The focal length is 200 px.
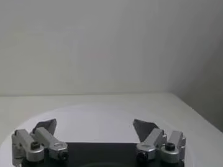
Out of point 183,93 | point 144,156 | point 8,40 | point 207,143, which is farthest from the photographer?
point 183,93

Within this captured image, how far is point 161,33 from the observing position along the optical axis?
612 mm

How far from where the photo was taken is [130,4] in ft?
1.891

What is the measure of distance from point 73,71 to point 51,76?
0.071 meters

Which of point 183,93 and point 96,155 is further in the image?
point 183,93

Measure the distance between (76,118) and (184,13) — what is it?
1.394 feet

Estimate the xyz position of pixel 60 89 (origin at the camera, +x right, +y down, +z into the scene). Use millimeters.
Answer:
(-161, 18, 625)

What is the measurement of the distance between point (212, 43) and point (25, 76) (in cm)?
57.1

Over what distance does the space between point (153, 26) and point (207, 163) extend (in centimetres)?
38.6

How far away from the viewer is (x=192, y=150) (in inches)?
15.05

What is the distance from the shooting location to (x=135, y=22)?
0.593 metres

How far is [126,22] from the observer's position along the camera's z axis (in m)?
0.590

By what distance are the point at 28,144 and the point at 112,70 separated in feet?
1.626

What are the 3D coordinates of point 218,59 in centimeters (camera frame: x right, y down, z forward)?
(32.1, -7.2, 65.6)

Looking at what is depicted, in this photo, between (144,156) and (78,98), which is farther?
(78,98)

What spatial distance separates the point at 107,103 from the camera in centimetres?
57.8

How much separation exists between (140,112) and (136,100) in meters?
0.075

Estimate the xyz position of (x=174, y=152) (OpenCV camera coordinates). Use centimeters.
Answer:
(4.4, 4.8, 15.2)

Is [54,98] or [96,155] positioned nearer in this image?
[96,155]

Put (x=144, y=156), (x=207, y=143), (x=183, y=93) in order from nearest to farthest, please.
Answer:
(x=144, y=156), (x=207, y=143), (x=183, y=93)

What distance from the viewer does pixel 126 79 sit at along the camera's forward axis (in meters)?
0.641

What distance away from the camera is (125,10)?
579 mm

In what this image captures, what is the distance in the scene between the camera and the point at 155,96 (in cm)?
63.7
